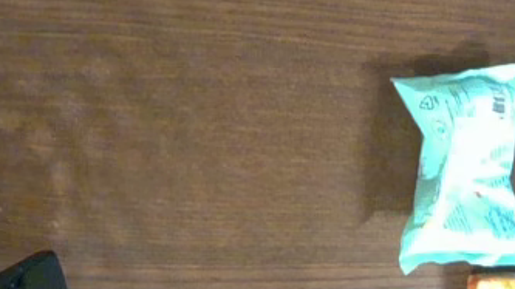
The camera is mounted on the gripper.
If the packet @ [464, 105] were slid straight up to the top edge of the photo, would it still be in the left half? No.
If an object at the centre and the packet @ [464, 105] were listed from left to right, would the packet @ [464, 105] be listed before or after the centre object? After.
